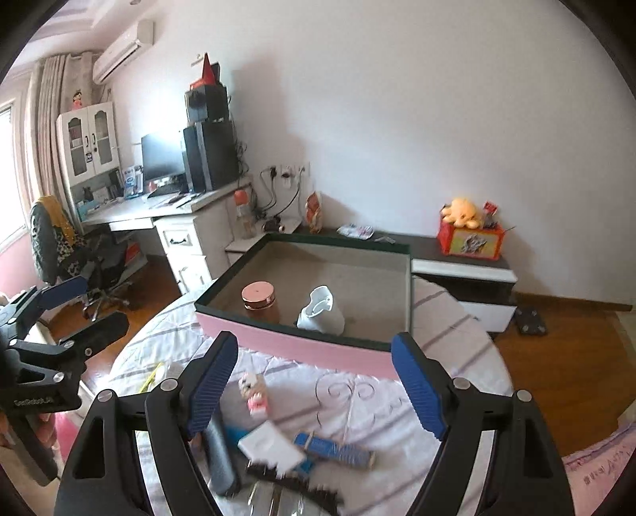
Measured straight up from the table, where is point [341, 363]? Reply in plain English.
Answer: Its height is 0.015 m.
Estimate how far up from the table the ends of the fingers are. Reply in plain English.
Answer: I'd estimate 0.144 m.
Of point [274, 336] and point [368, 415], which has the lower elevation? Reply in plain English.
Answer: It's point [368, 415].
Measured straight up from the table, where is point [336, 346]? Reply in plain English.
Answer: Its height is 0.044 m.
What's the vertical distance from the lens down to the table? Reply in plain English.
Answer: It's 0.243 m up.
